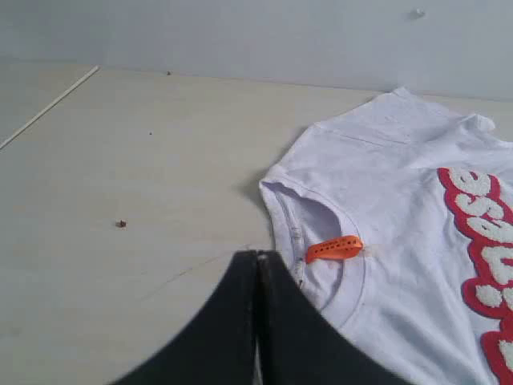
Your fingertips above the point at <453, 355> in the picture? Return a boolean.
True.

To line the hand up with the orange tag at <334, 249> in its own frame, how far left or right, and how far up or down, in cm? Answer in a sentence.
Go 6.6 centimetres to the right and 10.5 centimetres down.

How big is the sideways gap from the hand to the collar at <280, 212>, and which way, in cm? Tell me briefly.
Probably 2.4 centimetres to the right.

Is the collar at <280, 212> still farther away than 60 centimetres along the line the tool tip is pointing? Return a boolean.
false

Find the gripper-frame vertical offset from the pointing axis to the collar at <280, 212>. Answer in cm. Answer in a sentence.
The up/down move of the end effector in its own frame that lines it up with the collar at <280, 212> is 10.2 centimetres down.

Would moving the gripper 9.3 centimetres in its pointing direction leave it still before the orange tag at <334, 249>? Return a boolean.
true

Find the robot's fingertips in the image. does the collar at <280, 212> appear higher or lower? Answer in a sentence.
The collar at <280, 212> is higher in the image.

